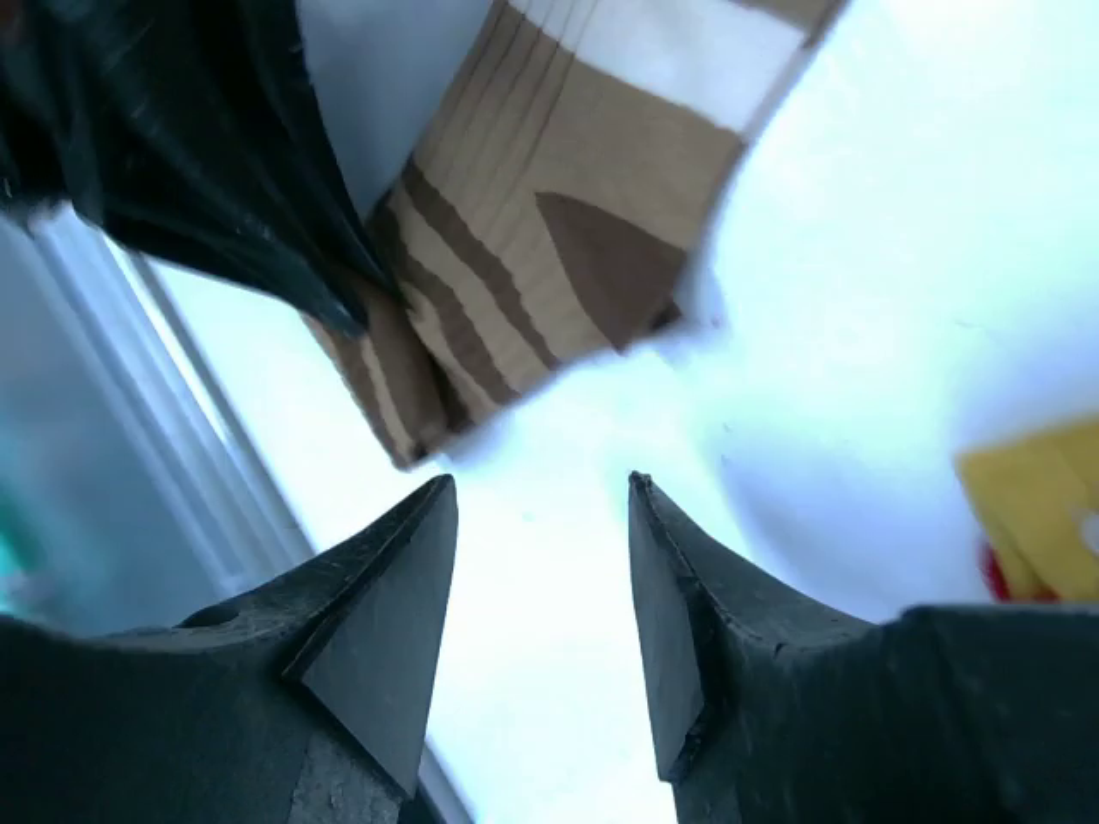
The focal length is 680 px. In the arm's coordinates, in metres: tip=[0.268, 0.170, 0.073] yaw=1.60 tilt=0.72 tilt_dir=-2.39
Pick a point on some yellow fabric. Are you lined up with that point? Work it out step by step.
Yellow fabric: pixel (1032, 488)
Going straight down, the gripper lands at: (653, 408)
Error right in the image ≈ 0.093 m
Error up in the image ≈ 0.003 m
Image right, in the arm's axes = (cos(yaw), sin(yaw)) = (cos(1.60), sin(1.60)) = (-0.029, 1.000)
Image up, in the arm's axes = (-sin(yaw), cos(yaw)) = (-1.000, -0.029)
Move = error right * image right + error up * image up = 0.093 * (-0.029, 1.000) + 0.003 * (-1.000, -0.029) = (-0.006, 0.093) m
Goal = tip + move = (0.268, 0.170) + (-0.006, 0.093) = (0.262, 0.263) m
Distance to move = sqrt((-0.006)^2 + 0.093^2) = 0.093 m
Lined up (within 0.02 m)? 0.093 >= 0.02, so no
